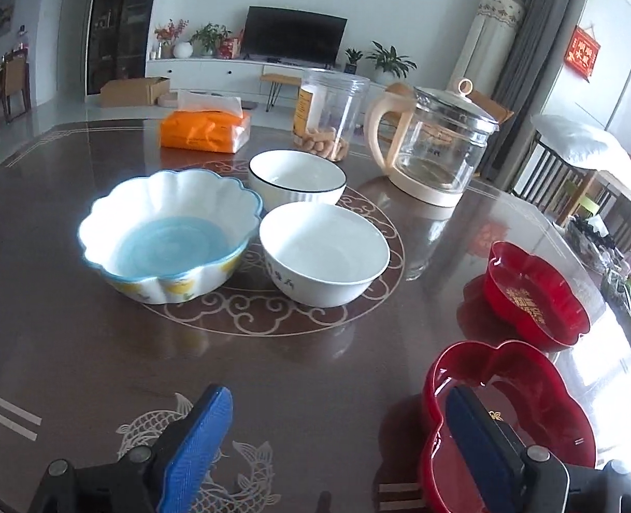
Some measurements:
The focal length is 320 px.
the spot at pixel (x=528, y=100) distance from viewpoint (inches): 73.3
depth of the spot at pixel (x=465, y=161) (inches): 18.6
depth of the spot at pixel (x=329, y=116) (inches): 19.7
